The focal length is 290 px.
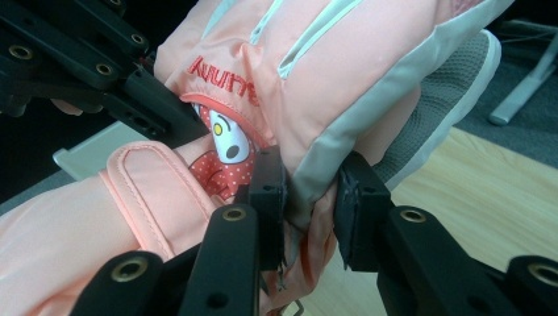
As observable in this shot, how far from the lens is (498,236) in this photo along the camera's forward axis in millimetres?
335

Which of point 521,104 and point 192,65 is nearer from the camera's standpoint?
point 192,65

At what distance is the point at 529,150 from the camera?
3.603 feet

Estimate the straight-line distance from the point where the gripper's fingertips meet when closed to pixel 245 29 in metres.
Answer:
0.062

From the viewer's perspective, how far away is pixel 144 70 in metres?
0.118

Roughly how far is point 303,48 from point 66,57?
0.077 meters

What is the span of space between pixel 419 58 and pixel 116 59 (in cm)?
11.4

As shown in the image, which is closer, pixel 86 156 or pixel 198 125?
pixel 198 125

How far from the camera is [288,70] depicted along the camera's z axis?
0.298 feet

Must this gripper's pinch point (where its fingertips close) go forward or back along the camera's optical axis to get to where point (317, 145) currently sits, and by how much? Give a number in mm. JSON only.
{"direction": "back", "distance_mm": 29}

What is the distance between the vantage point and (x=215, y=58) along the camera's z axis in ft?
0.361

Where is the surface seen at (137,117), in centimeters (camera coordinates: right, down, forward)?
(-5.9, -1.7, 12.0)

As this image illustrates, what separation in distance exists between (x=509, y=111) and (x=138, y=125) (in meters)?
1.483

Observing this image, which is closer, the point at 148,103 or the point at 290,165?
the point at 290,165

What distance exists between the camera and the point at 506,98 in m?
1.247

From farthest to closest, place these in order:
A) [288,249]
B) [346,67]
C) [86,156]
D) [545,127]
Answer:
1. [545,127]
2. [86,156]
3. [288,249]
4. [346,67]

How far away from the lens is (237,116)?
0.102 m

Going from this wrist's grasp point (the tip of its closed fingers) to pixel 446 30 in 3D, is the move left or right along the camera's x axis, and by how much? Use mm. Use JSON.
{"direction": "right", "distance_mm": 34}

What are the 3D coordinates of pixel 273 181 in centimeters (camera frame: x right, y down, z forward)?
(-0.1, 0.6, 7.7)

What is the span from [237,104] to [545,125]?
5.044ft

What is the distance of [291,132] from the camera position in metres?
0.089

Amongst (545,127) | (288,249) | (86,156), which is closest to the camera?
(288,249)

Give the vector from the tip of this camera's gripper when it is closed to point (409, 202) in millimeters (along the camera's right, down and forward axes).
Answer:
(166, 53, 268)

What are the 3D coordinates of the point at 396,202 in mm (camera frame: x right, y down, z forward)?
(158, 60, 382)

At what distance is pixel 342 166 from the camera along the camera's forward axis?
0.295 feet

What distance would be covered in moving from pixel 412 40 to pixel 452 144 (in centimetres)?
42.9

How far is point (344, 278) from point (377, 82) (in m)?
0.306
